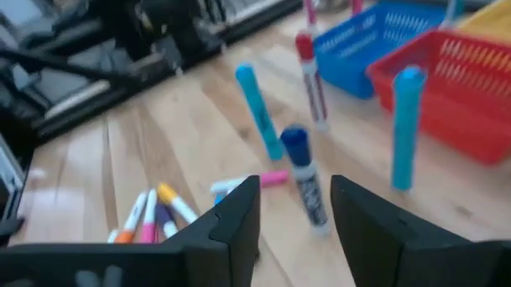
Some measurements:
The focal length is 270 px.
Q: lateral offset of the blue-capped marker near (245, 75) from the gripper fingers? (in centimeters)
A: Left: 3.2 centimeters
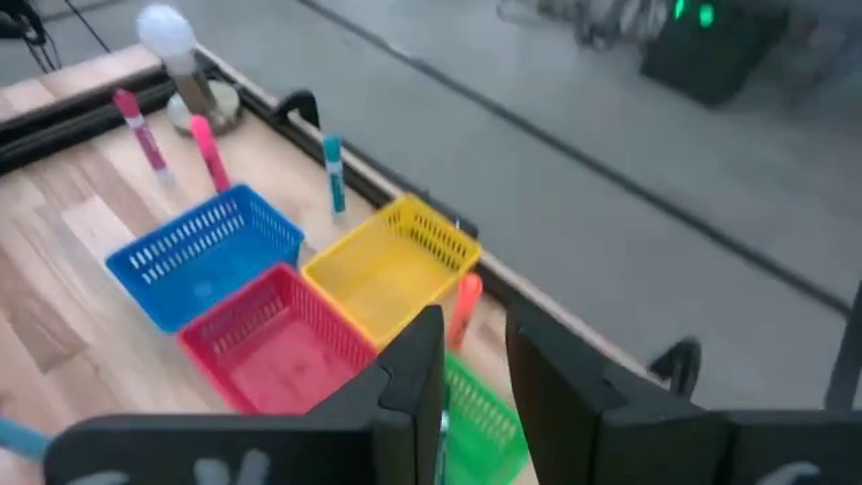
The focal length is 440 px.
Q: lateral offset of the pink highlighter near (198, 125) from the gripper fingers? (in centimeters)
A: Left: 25.1 centimeters
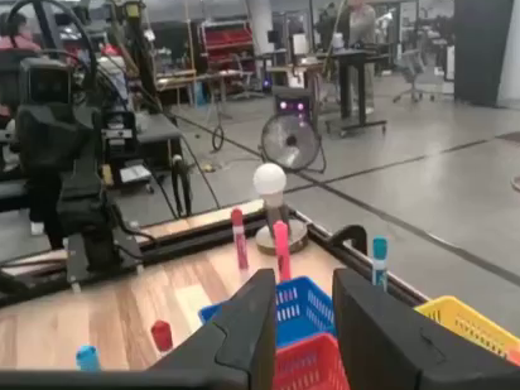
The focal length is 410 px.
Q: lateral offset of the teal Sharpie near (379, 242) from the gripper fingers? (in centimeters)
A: Right: 12.9 centimeters
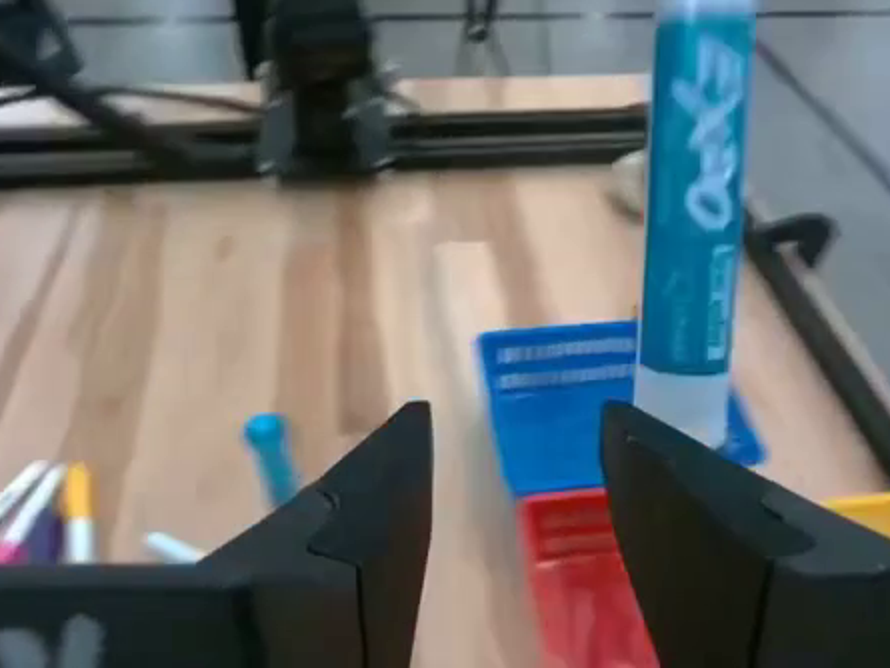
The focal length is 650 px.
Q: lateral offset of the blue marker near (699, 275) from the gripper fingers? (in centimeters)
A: Right: 3.4 centimeters
